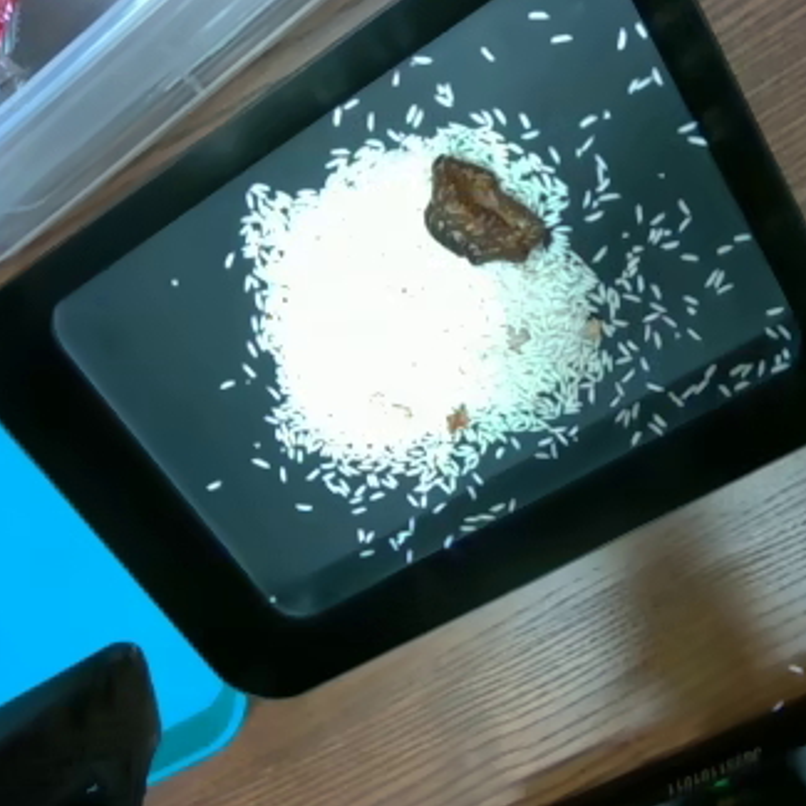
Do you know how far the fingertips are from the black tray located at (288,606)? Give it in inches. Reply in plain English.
The Euclidean distance from the gripper fingertips to the black tray is 11.0 inches.
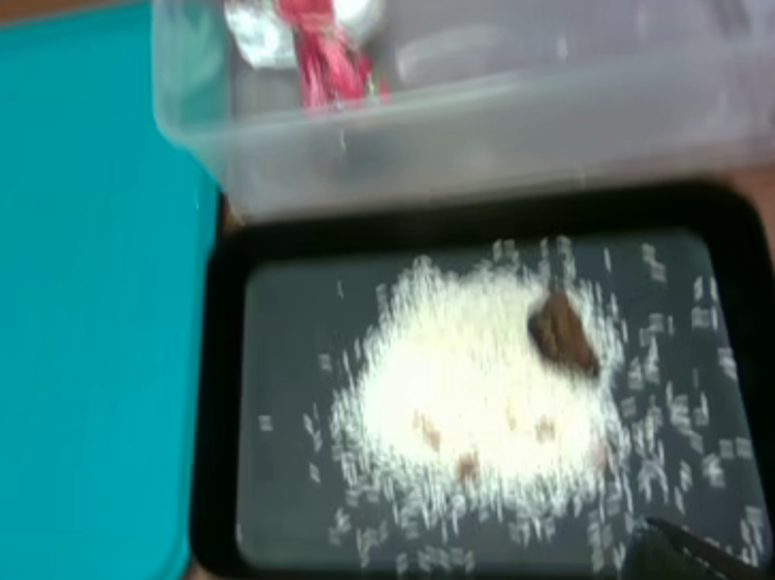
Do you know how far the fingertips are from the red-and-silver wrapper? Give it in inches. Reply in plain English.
The Euclidean distance from the gripper fingertips to the red-and-silver wrapper is 14.6 inches.
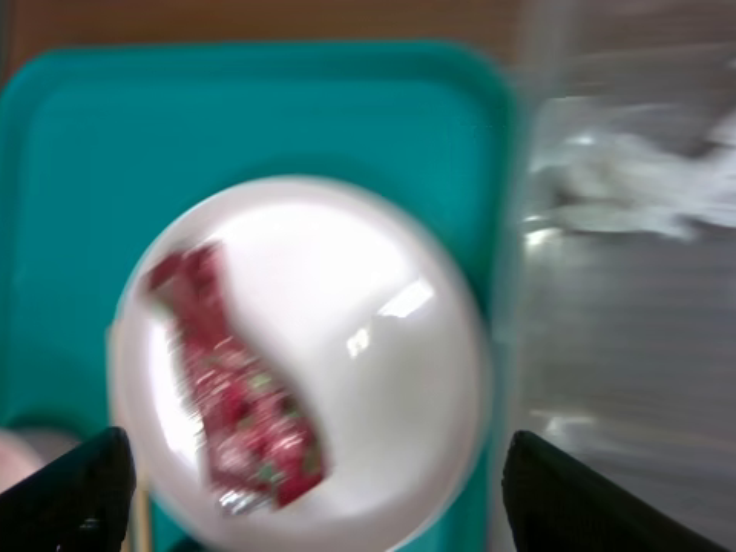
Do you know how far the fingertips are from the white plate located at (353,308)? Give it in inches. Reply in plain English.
The Euclidean distance from the gripper fingertips to the white plate is 6.0 inches.
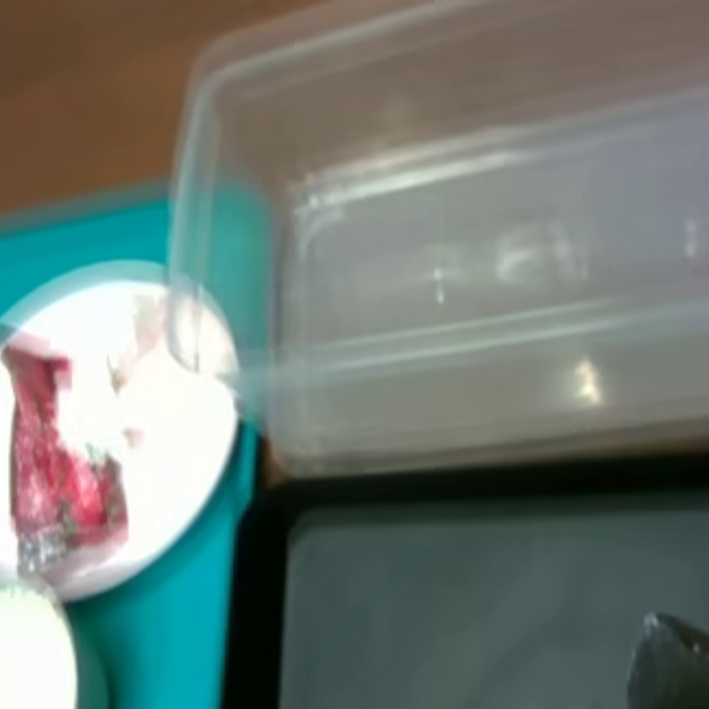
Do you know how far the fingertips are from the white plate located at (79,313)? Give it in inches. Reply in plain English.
The Euclidean distance from the gripper fingertips to the white plate located at (79,313) is 14.5 inches.
